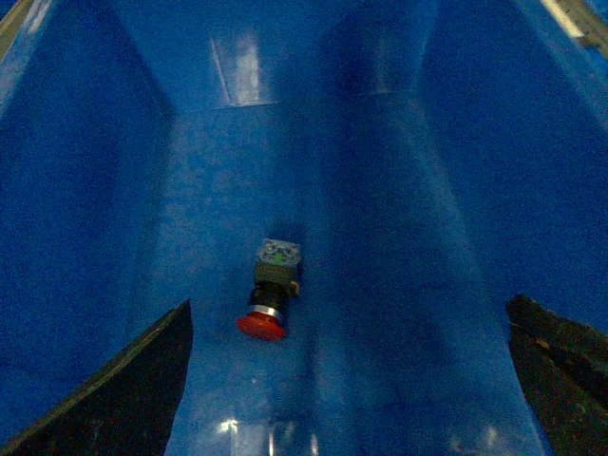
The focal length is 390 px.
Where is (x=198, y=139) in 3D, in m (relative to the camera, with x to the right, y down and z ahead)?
(-0.132, -0.113, 0.440)

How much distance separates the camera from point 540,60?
0.235 metres

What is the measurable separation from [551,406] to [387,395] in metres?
0.218

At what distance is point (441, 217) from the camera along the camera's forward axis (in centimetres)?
36.7

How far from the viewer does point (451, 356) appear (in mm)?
298

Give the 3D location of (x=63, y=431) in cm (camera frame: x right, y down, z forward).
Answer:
(-4.1, 3.2, 6.2)

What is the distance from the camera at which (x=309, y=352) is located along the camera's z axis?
30.5 centimetres

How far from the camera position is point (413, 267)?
1.126 feet

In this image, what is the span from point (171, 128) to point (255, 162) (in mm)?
117

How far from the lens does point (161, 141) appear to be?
435 mm

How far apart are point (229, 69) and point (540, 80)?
1.035 ft

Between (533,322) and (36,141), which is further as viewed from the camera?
(36,141)

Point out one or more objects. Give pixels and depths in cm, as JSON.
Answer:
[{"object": "red-capped button", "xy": [268, 302], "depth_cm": 29.2}]

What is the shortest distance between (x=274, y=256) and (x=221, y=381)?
0.107m

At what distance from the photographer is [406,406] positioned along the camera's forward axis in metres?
0.282

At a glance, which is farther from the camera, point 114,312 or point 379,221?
point 379,221

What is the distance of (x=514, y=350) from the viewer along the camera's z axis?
97mm
